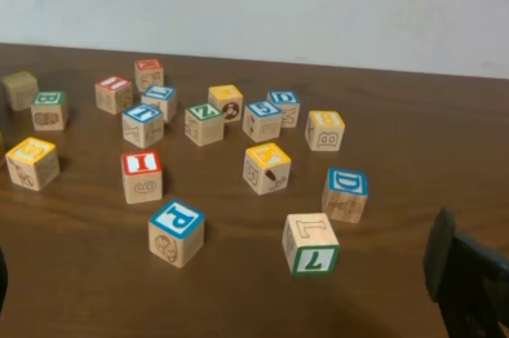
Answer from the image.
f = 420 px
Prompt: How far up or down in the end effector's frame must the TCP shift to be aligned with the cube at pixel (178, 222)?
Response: 11.3 centimeters down

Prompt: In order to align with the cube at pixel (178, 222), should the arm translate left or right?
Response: left

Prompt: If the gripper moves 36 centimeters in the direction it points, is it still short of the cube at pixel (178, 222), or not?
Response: no

